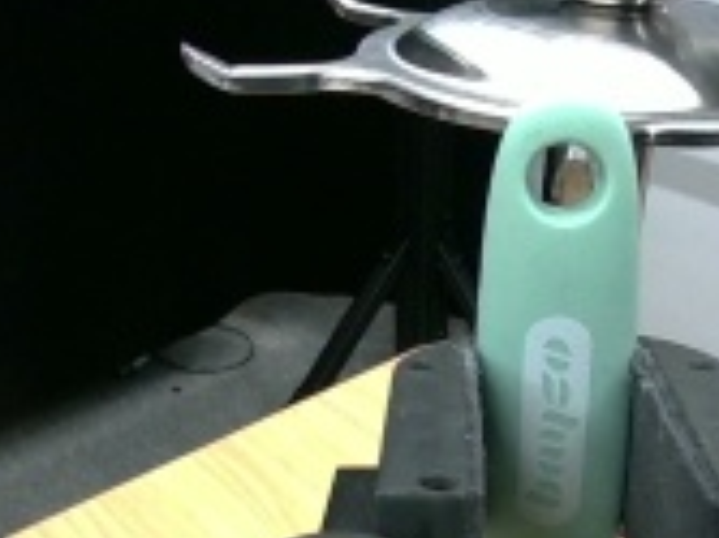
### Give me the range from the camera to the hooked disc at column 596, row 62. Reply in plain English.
The estimated depth of the hooked disc at column 596, row 62 from the camera is 0.13 m.

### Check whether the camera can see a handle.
Yes

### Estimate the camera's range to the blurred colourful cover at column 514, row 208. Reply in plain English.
The camera can't see the blurred colourful cover from here.

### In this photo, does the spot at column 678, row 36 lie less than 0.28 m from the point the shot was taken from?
Yes

